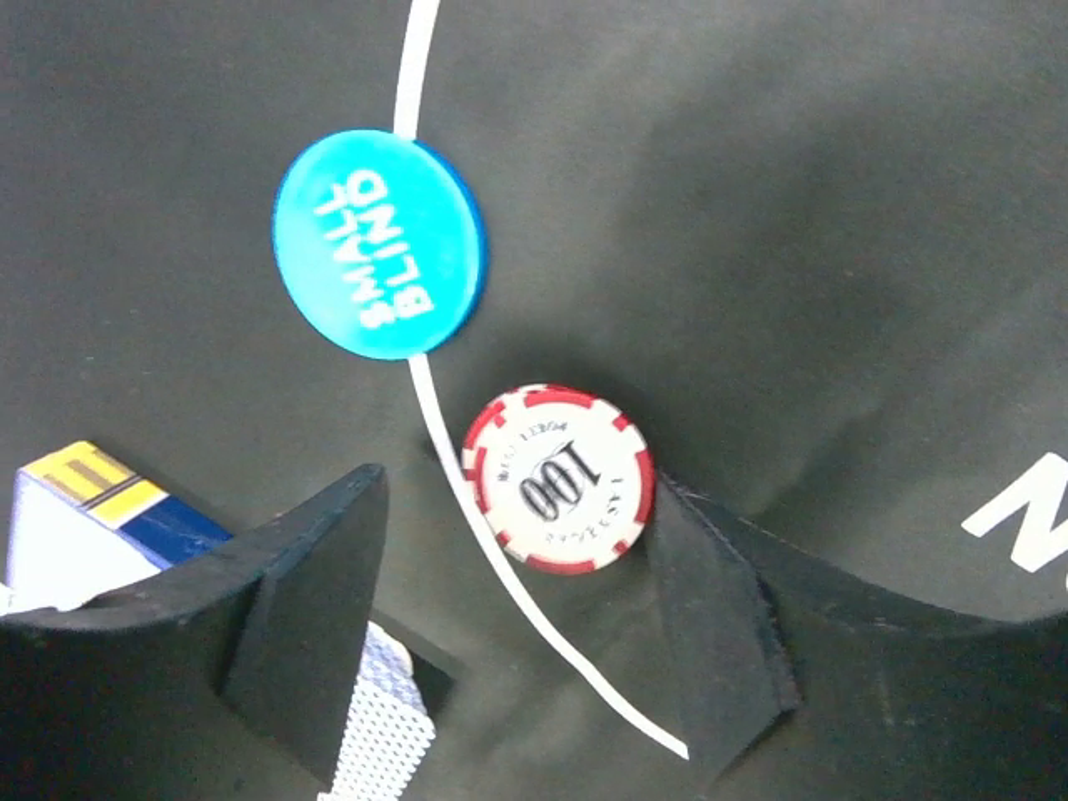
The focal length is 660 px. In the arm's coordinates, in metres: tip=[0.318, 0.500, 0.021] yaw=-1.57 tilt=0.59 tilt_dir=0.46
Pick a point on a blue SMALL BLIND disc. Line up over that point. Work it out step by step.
Blue SMALL BLIND disc: pixel (381, 267)
Spot straight below the gripper: (517, 480)
Gap right in the image ≈ -0.032 m
Gap up in the image ≈ 0.045 m
Image right, in the arm's axes = (cos(yaw), sin(yaw)) = (cos(-1.57), sin(-1.57)) = (0.001, -1.000)
Image up, in the arm's axes = (-sin(yaw), cos(yaw)) = (1.000, 0.001)
Move = gap right × image right + gap up × image up = -0.032 × (0.001, -1.000) + 0.045 × (1.000, 0.001) = (0.045, 0.032) m
New position = tip + move = (0.318, 0.500) + (0.045, 0.032) = (0.363, 0.532) m
Distance to move = √(0.045² + 0.032²) = 0.055 m
Lined up before the move (within 0.02 m)? 0.055 ≥ 0.02, so no
